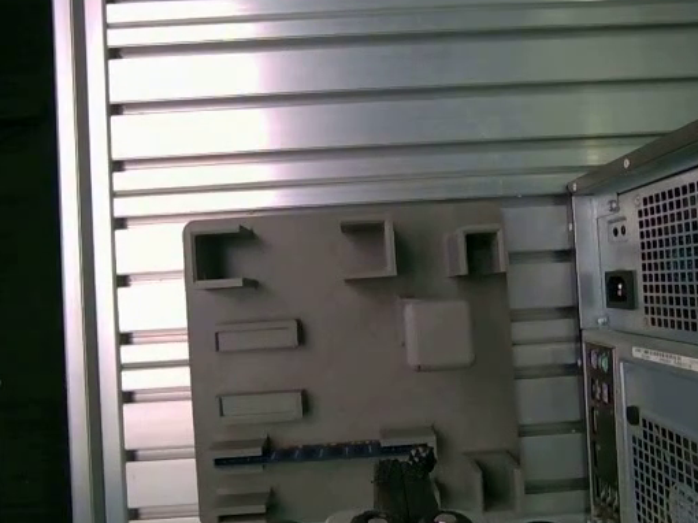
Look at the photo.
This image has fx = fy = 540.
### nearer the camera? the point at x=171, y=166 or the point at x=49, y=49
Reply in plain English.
The point at x=171, y=166, by the look of it.

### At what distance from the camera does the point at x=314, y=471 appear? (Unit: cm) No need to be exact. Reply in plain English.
The camera is 36 centimetres from the point at x=314, y=471.

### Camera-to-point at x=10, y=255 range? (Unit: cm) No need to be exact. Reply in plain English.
Depth: 118 centimetres.

